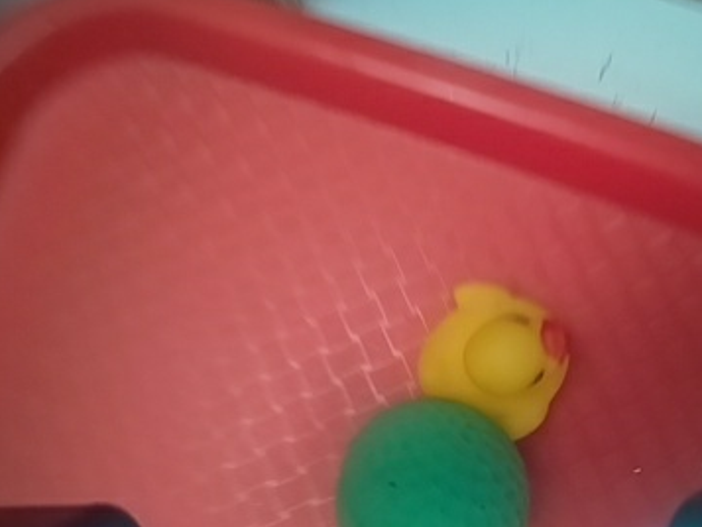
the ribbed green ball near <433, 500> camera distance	12 cm.
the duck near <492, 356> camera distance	13 cm.
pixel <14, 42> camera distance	18 cm.
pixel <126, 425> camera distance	17 cm.
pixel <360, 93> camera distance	17 cm.
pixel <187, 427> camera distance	17 cm.
